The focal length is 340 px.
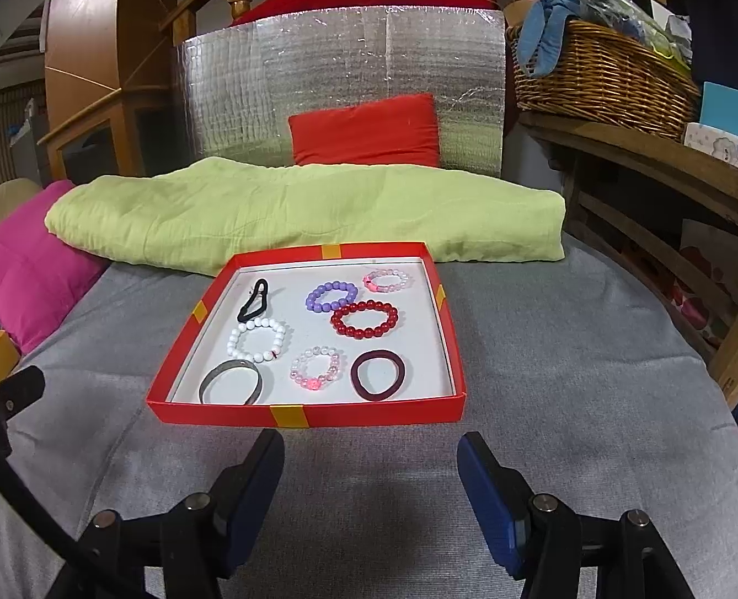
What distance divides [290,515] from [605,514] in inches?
8.68

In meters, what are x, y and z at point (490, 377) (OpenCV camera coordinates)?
(0.108, 0.067, 0.282)

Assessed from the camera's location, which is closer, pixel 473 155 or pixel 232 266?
pixel 232 266

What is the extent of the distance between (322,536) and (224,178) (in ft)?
2.172

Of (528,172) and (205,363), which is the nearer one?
(205,363)

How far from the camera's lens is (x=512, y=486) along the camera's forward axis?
0.075 meters

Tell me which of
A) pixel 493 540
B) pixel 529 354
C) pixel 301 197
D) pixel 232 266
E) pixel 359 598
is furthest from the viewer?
pixel 301 197

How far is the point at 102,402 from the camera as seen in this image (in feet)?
0.871

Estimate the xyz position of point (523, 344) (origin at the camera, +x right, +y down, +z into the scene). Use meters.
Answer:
(0.158, 0.042, 0.318)

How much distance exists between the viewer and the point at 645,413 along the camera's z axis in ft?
0.740

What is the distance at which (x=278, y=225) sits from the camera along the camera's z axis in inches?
18.06

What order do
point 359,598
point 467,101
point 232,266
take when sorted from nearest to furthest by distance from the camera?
point 359,598, point 232,266, point 467,101

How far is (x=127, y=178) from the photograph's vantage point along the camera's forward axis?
0.536 meters

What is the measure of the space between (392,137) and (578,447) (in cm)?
84.2

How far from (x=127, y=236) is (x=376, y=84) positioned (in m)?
0.773

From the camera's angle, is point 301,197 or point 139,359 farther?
point 301,197

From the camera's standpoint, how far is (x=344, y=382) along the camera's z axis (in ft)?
0.907

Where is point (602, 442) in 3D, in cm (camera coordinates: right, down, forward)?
(19.1, 10.9, 20.8)

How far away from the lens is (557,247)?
46.1cm

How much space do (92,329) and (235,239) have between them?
0.258 metres

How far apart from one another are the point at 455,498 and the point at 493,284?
11.70 inches

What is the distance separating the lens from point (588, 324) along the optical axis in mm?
342

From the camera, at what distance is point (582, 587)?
118mm
